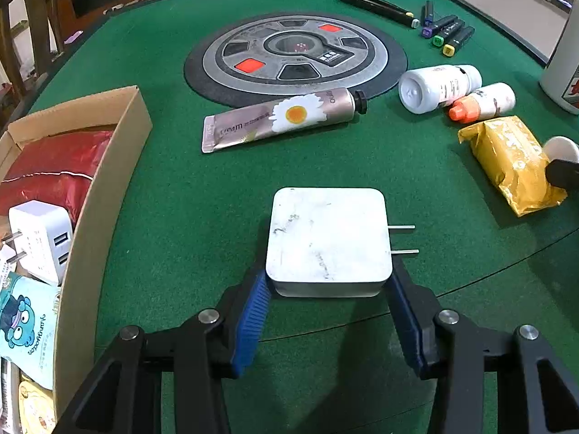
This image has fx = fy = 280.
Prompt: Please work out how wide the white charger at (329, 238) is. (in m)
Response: 0.050 m

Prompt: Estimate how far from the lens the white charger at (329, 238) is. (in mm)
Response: 112 mm

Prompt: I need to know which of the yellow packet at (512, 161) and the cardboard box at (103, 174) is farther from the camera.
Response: The yellow packet

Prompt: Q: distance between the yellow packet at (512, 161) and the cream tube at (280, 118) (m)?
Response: 0.153 m

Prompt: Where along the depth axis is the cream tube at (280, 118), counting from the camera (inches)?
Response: 6.8 in

